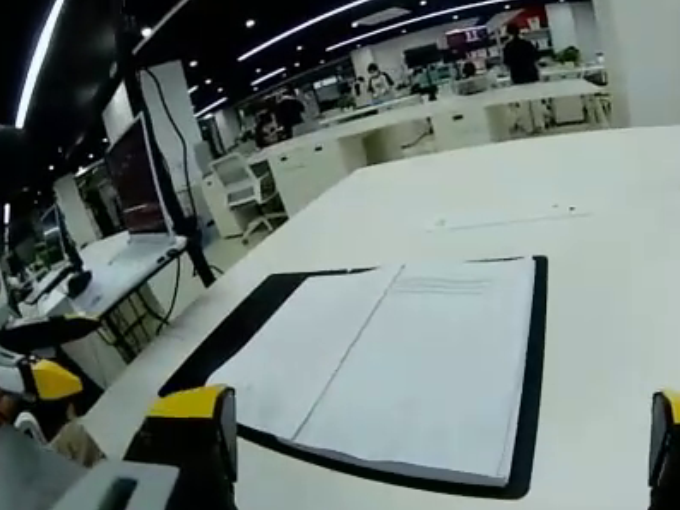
Q1. Based on this photo, what's the distance between the spot at pixel (309, 230) and the spot at pixel (658, 115) (m)?
A1. 2.63

Q2. Q: distance between the spot at pixel (490, 7) and the spot at pixel (278, 69) (m)?
A2. 3.96

Q3. depth of the spot at pixel (309, 230)
[m]
A3. 0.85

Q4. As seen in the photo, which lies farther from the camera: the spot at pixel (658, 115) or the spot at pixel (490, 7)?
A4. spot at pixel (490, 7)

Q5. For the log: distance between the spot at pixel (304, 83) and the spot at pixel (321, 312) (m)?
A5. 6.26

Q6. How far does the spot at pixel (278, 69) lie from the point of view of this shot (m)?
A6. 5.79

